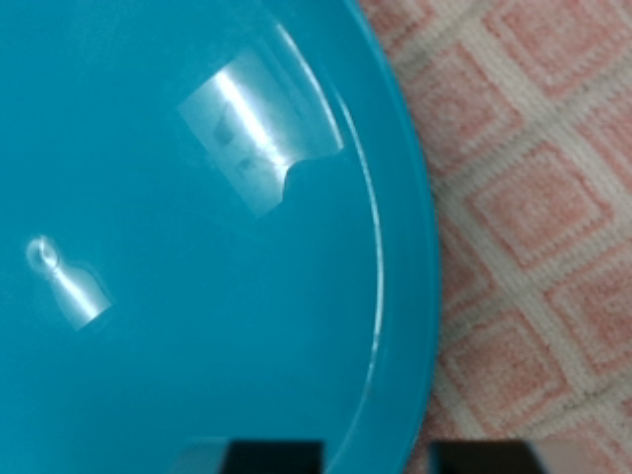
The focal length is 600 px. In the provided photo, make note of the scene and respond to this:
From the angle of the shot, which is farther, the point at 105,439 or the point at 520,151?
the point at 105,439

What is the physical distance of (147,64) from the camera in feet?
0.397

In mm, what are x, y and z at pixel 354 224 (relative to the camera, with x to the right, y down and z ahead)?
(5, -2, 112)

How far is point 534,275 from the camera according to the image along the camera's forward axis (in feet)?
0.350

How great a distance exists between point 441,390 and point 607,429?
0.029m

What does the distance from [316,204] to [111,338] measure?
5.7cm

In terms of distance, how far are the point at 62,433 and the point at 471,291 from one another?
0.326 ft

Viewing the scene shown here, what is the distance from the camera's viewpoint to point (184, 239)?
12.4 centimetres

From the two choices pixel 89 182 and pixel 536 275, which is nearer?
pixel 536 275

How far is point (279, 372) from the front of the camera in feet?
0.398

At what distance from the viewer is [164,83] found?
0.120 meters

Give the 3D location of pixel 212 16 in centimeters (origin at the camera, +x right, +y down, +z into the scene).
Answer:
(-2.2, -4.1, 11.5)

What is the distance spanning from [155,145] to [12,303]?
5.3 cm

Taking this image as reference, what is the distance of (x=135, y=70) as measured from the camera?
0.400ft

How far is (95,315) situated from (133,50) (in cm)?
5.7

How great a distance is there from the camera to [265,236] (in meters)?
0.118

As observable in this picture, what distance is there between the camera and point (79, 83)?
0.415ft

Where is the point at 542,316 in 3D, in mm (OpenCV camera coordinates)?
(38, 14, 107)

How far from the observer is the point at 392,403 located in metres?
0.112

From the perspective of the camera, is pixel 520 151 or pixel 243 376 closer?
pixel 520 151

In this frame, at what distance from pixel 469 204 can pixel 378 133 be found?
21 millimetres
